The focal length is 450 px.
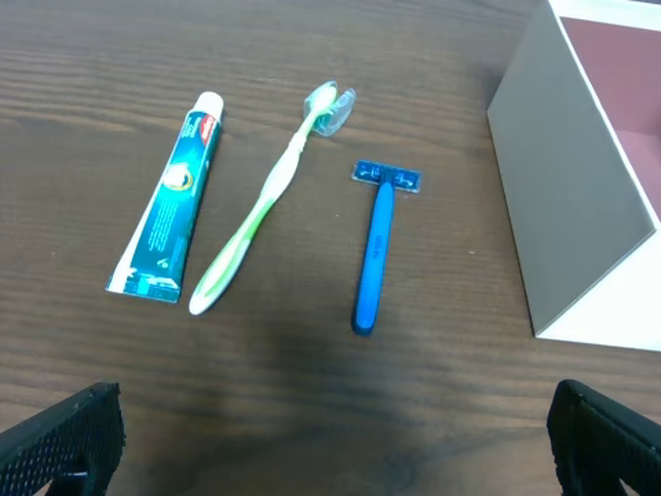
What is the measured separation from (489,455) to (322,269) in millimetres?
119

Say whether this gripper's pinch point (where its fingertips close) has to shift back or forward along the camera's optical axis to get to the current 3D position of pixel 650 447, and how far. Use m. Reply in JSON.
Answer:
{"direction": "back", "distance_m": 0.030}

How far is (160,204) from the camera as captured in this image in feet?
0.78

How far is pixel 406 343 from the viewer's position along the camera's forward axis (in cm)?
22.4

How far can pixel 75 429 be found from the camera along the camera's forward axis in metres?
0.08

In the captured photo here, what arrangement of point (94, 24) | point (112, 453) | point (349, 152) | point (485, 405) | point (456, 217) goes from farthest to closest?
1. point (94, 24)
2. point (349, 152)
3. point (456, 217)
4. point (485, 405)
5. point (112, 453)

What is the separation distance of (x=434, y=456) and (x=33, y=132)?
298 mm

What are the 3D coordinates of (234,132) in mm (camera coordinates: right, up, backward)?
(-64, 77, -300)

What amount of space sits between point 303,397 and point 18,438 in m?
0.14

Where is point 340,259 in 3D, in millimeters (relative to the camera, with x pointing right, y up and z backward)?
(6, -6, -249)

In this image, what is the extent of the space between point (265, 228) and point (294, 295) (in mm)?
47

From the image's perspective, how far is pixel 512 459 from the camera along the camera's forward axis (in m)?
0.20

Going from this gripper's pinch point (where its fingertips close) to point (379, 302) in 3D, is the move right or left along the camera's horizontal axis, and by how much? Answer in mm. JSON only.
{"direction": "right", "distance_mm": 27}

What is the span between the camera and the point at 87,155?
0.900 ft

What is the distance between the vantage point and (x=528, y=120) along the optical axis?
0.26 meters

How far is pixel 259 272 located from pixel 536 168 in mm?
163

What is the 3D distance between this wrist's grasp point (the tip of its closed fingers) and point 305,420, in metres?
0.11

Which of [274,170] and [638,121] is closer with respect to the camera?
[274,170]

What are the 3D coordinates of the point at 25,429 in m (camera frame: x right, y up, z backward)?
(-0.051, -0.030, -0.073)

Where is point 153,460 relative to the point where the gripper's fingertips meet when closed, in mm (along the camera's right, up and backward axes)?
(-71, -53, -86)

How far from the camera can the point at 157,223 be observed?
0.759 ft

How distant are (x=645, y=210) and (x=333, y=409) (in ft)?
0.49

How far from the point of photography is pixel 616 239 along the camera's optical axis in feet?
0.58

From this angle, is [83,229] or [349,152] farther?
[349,152]

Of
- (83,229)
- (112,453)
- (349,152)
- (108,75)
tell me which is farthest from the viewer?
(108,75)

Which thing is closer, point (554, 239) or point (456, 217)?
point (554, 239)

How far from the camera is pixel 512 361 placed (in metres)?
0.22
